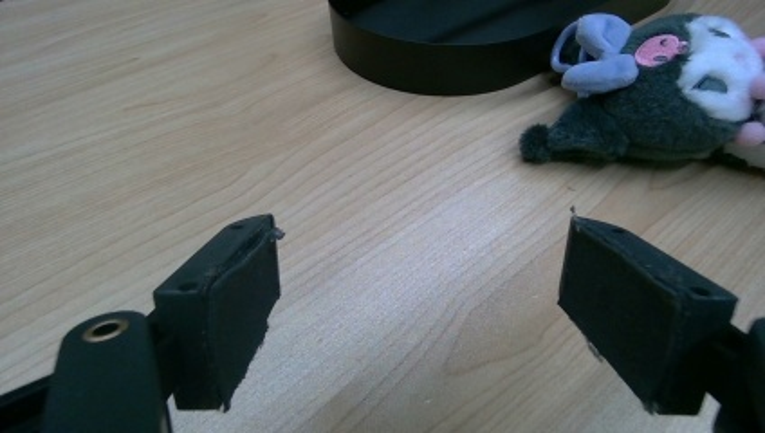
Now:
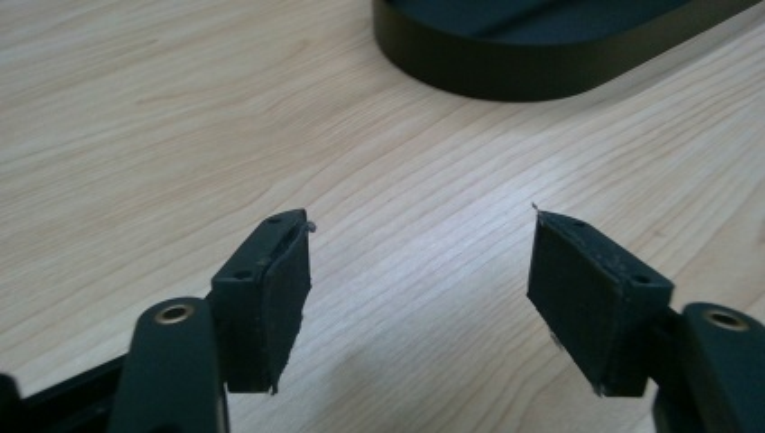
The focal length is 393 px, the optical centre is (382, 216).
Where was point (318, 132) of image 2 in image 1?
[288, 126]
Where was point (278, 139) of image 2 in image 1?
[253, 133]
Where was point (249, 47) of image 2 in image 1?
[224, 61]
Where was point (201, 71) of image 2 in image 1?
[181, 82]
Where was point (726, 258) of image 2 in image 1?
[621, 204]
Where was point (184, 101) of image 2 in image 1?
[167, 107]
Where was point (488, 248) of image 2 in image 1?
[433, 207]
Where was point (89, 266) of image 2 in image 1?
[88, 241]
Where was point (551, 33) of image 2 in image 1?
[484, 41]
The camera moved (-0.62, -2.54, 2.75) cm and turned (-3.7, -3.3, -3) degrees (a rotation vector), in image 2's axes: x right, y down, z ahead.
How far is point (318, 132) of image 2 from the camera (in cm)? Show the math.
Same point in image 1: (288, 126)
Lens distortion: small
Without the rotation = (288, 126) rotated by (3.7, 3.3, 3) degrees = (316, 96)
Shift in y = 96 − 132 = -36 px
Pixels from centre = 96 − 216 = -120 px
Depth = (focal length × move down − pixels from centre × move ahead) / shift = (393 × (-2.54) − (-120) × 2.75) / (-36) = (-998.22 − (-330)) / (-36) = -668.22 / (-36) = 18.6 cm
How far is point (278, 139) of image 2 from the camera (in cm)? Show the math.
Same point in image 1: (253, 133)
Lens distortion: small
Without the rotation = (253, 133) rotated by (3.7, 3.3, 3) degrees = (281, 102)
Shift in y = 102 − 139 = -37 px
Pixels from centre = 102 − 216 = -114 px
Depth = (focal length × move down − pixels from centre × move ahead) / shift = (393 × (-2.54) − (-114) × 2.75) / (-37) = (-998.22 − (-313.5)) / (-37) = -684.72 / (-37) = 18.5 cm
